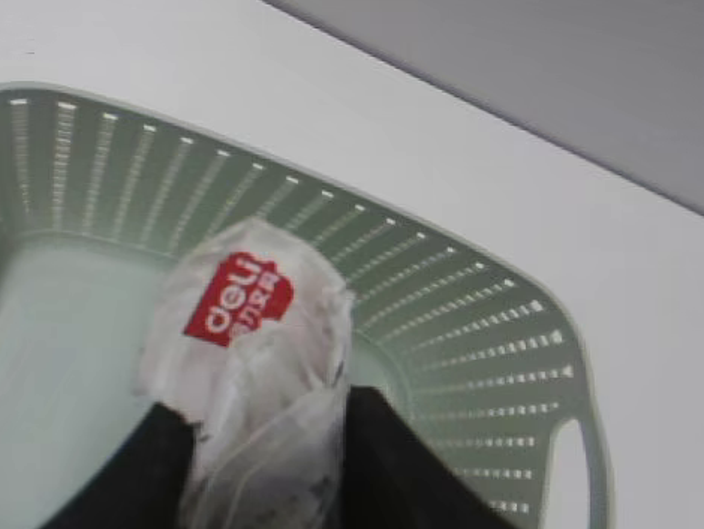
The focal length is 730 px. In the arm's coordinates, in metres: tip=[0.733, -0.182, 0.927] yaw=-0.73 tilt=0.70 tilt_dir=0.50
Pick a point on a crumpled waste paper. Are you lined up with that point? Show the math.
Crumpled waste paper: at (250, 340)
Spot straight below the gripper: (271, 450)
Gap right in the image ≈ -0.008 m
Gap up in the image ≈ 0.016 m
Image right, in the arm's axes = (cos(yaw), sin(yaw)) = (cos(-0.73), sin(-0.73)) = (0.745, -0.667)
Image up, in the arm's axes = (-sin(yaw), cos(yaw)) = (0.667, 0.745)
Move = gap right × image right + gap up × image up = -0.008 × (0.745, -0.667) + 0.016 × (0.667, 0.745) = (0.005, 0.017) m
Goal = tip + move = (0.733, -0.182) + (0.005, 0.017) = (0.738, -0.165) m
Length of the move = √(0.005² + 0.017²) = 0.018 m
Lined up (within 0.02 m)? 0.018 < 0.02, so yes
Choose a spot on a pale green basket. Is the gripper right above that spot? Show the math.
Pale green basket: at (80, 152)
Spot straight below the gripper: (271, 450)
Gap right in the image ≈ -0.030 m
Gap up in the image ≈ 0.089 m
Image right, in the arm's axes = (cos(yaw), sin(yaw)) = (cos(-0.73), sin(-0.73)) = (0.745, -0.667)
Image up, in the arm's axes = (-sin(yaw), cos(yaw)) = (0.667, 0.745)
Move = gap right × image right + gap up × image up = -0.030 × (0.745, -0.667) + 0.089 × (0.667, 0.745) = (0.037, 0.086) m
Goal = tip + move = (0.733, -0.182) + (0.037, 0.086) = (0.770, -0.096) m
Length of the move = √(0.037² + 0.086²) = 0.094 m
Lined up (within 0.02 m)? 0.094 ≥ 0.02, so no
